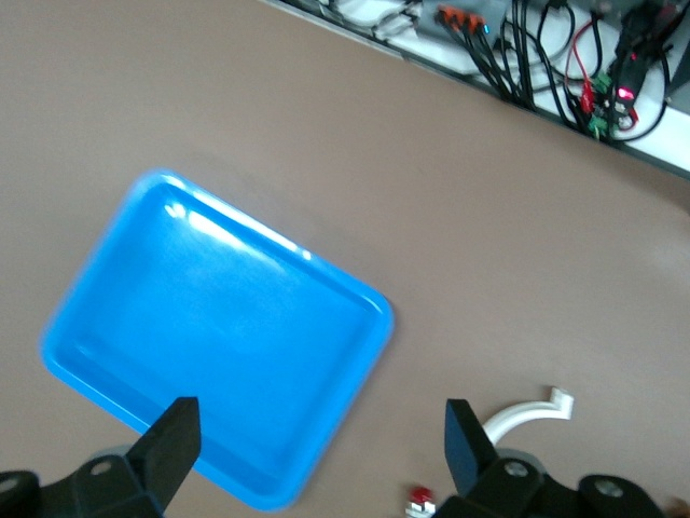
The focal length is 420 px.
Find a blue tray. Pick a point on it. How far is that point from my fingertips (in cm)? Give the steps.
Where the fingertips would meet: pixel (322, 421), depth: about 16.4 cm
Blue tray: pixel (192, 301), depth: about 48.5 cm
Forward = object depth - fingertip depth = 48.5 - 16.4 = 32.1 cm
Right of the fingertips: about -17.1 cm
Down from the fingertips: about -1.8 cm
Total distance = sqrt(forward^2 + right^2 + down^2) = sqrt(32.1^2 + (-17.1)^2 + (-1.8)^2) = 36.4 cm
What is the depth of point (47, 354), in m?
0.462
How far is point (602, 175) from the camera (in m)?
0.465
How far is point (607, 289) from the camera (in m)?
0.461
